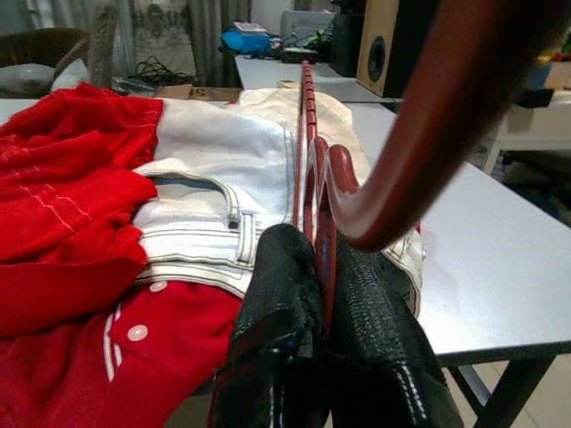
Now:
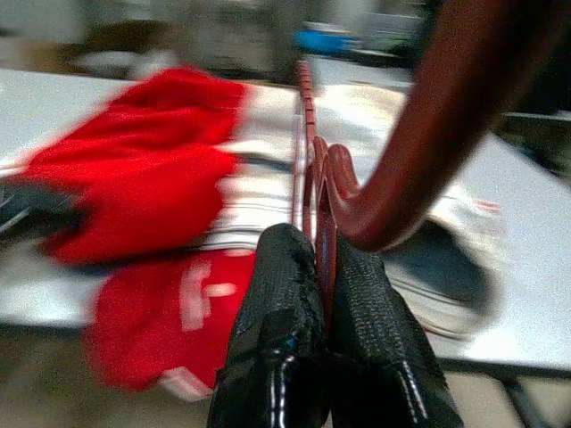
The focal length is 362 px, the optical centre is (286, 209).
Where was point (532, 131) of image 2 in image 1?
hidden
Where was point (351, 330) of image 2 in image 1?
on the gripper
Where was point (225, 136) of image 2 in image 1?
[141, 158]
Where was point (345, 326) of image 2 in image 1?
on the gripper
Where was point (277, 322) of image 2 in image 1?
on the gripper
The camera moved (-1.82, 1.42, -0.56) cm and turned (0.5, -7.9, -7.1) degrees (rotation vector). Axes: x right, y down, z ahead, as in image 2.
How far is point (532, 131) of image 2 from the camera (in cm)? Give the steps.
Match in image 1: hidden, so can't triangulate
Estimated depth ~ 85.7 cm
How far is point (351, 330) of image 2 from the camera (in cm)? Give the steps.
Match in image 1: it moves with the camera, so can't triangulate
Estimated depth ~ 6.0 cm
